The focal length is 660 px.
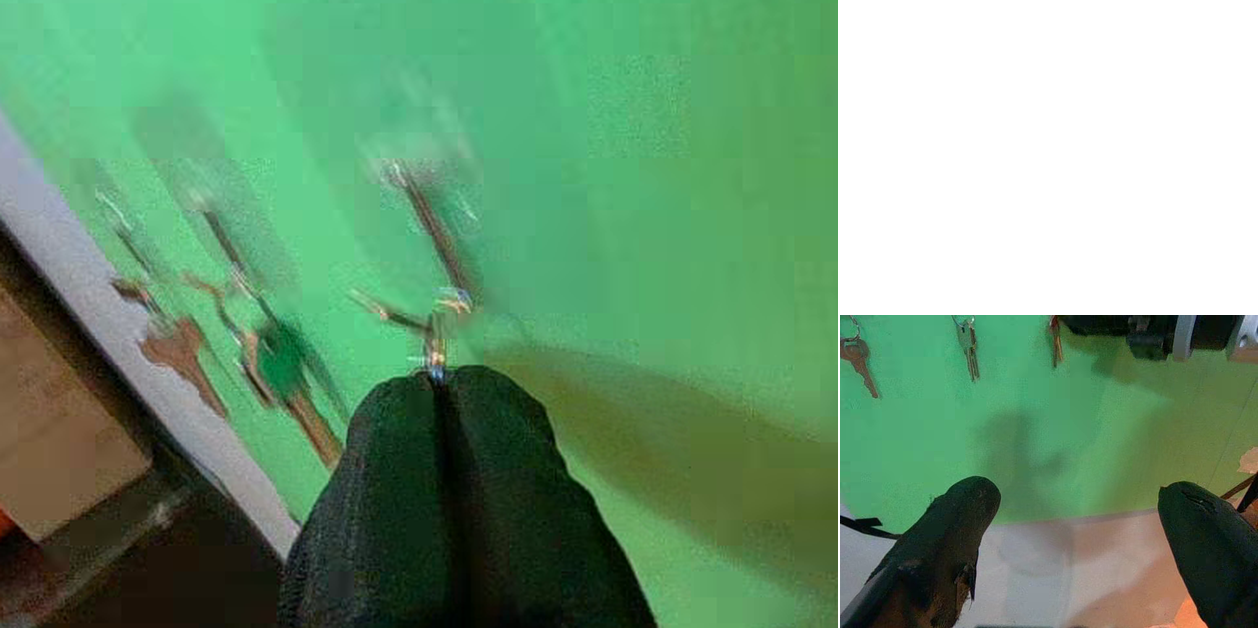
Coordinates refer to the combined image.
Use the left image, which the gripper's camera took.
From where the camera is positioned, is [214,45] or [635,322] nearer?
[635,322]

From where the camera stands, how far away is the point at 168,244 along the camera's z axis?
215mm

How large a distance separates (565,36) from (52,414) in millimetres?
750

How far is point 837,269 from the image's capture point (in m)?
0.064

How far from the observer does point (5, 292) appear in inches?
25.19

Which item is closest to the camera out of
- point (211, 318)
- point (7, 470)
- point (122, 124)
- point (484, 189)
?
point (484, 189)

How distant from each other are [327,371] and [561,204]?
0.110 m

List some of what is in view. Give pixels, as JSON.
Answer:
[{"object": "key ring", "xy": [433, 325]}]

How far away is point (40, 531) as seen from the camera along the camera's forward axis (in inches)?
27.87

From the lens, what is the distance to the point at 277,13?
0.095m

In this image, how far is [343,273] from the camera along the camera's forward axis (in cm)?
12.8

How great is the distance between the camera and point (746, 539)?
0.301 ft

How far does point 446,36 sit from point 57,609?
71.8 cm

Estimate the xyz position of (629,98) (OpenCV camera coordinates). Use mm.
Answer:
(20, -21, 66)

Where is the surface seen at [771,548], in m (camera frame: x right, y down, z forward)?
(0.047, 0.032, 0.090)

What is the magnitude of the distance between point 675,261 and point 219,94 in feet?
0.291

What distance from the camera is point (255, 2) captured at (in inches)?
3.83

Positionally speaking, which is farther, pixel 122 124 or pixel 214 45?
pixel 122 124
